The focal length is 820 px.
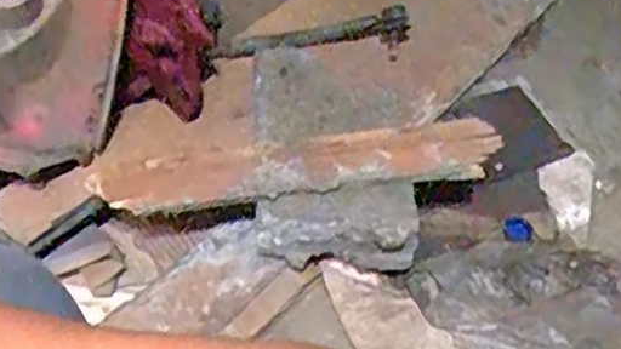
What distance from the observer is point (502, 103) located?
105.9 centimetres

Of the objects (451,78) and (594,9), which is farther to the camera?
(594,9)

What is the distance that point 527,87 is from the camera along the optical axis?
1.08 meters

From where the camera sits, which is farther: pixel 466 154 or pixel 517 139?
pixel 517 139

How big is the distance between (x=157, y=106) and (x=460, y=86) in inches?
15.52

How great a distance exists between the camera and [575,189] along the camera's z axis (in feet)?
3.22

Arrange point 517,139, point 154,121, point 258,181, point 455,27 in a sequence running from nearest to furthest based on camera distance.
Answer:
point 258,181 → point 154,121 → point 517,139 → point 455,27

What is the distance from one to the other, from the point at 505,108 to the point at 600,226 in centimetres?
19.5

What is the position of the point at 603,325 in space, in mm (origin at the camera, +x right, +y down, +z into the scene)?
(310, 160, 871)

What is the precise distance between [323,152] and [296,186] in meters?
0.05

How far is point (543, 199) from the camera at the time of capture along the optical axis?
37.91 inches

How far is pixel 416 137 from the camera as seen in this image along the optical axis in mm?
874

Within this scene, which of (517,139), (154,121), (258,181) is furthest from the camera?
(517,139)

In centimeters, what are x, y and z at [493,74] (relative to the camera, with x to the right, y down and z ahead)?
(24.1, -13.2, 108.3)

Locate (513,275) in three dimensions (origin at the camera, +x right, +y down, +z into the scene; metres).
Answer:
(0.220, 0.110, 0.889)

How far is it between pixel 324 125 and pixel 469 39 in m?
0.33

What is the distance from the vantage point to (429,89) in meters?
1.03

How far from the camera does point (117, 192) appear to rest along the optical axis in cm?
78.5

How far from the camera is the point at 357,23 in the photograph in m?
1.05

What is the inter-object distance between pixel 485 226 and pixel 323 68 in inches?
10.30

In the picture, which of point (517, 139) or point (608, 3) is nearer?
point (517, 139)

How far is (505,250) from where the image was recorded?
0.91m

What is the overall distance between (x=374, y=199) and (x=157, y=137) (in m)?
0.24
